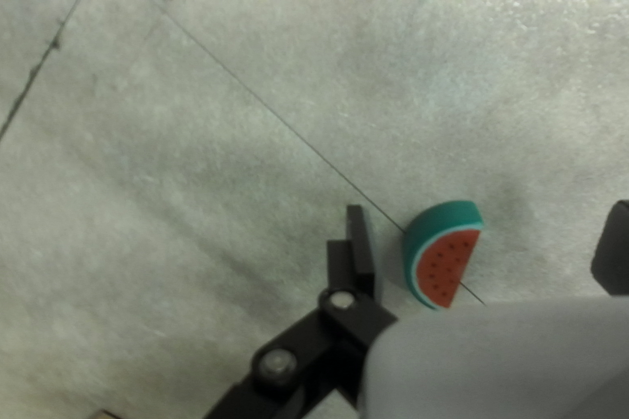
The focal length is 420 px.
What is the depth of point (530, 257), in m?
0.205
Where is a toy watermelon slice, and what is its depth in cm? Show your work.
Location: (443, 232)
Edges: (417, 297), (455, 201)
Span in the image = sqrt((455 - 417)^2 + (297 - 201)^2) = 103 px
Actual span ≈ 4.8 cm
Depth = focal length * actual span / span in the image = 420 * 4.8 / 103 = 19.6 cm
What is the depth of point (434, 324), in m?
0.079
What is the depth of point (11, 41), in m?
0.168
